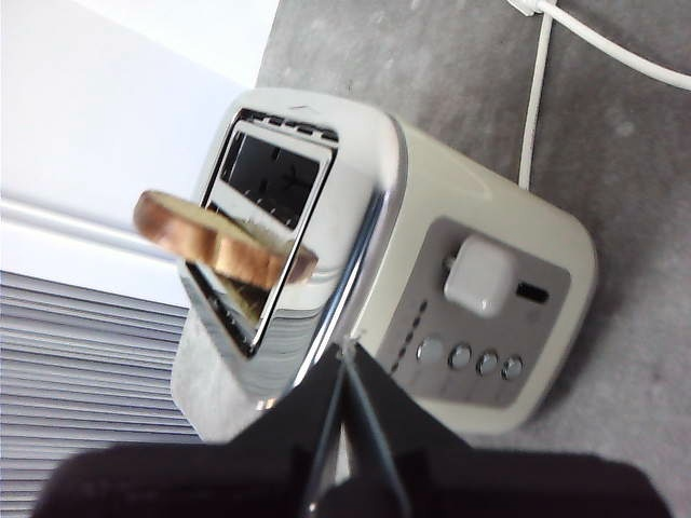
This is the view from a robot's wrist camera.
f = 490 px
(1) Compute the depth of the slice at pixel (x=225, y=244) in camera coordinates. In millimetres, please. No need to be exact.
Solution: 243
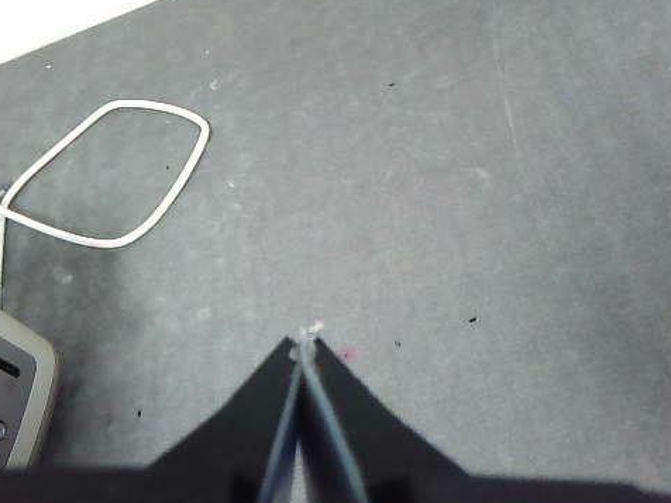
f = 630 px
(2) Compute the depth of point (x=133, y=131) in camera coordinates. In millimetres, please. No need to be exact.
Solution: 632
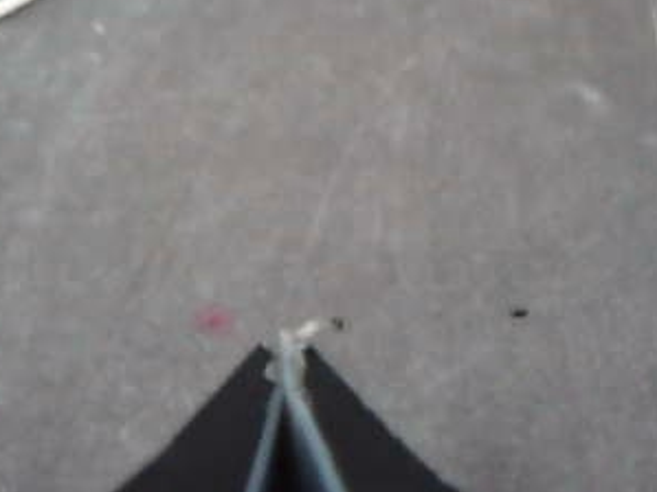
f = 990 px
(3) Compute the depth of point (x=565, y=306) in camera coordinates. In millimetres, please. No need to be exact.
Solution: 287
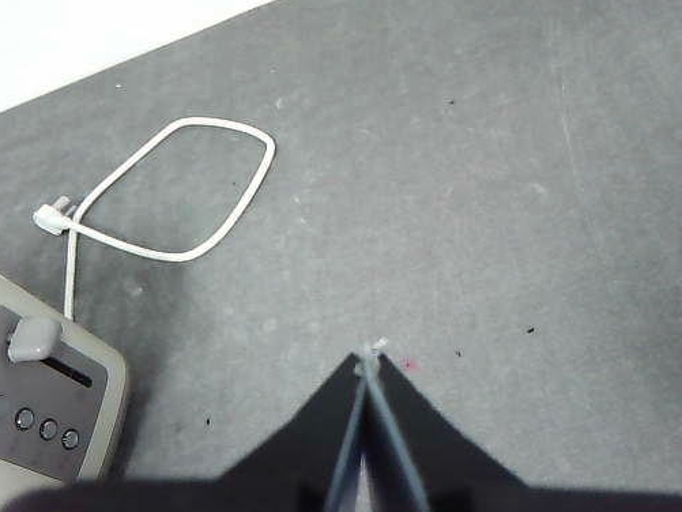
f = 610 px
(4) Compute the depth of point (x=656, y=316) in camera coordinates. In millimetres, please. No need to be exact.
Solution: 385
